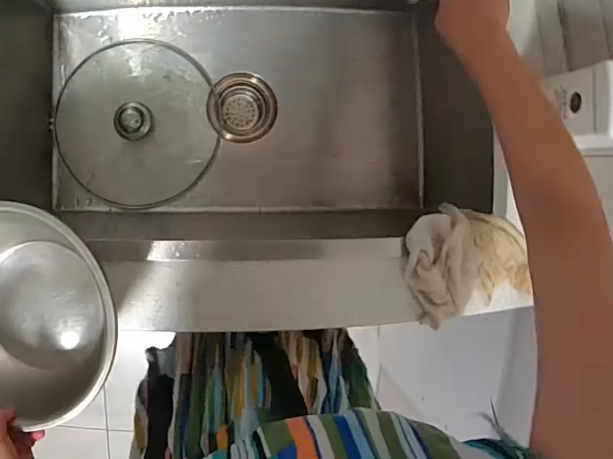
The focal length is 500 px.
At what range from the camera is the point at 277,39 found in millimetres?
821

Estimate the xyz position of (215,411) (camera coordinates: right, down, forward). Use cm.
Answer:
(-9.4, 21.1, 53.9)

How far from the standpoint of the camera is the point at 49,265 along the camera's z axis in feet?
1.685

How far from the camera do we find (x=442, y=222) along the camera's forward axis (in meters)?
0.612

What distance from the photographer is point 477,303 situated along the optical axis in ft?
2.094

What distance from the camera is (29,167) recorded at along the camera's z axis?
26.18 inches

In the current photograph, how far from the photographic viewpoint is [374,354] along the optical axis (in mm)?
1513

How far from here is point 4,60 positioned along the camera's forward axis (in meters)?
0.648

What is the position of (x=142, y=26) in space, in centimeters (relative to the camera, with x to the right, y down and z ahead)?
(-25.1, -32.7, 71.1)

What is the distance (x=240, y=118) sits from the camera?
0.818 m

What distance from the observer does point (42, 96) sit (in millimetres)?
675

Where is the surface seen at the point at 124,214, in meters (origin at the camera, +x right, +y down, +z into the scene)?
(-0.288, -0.023, 0.750)
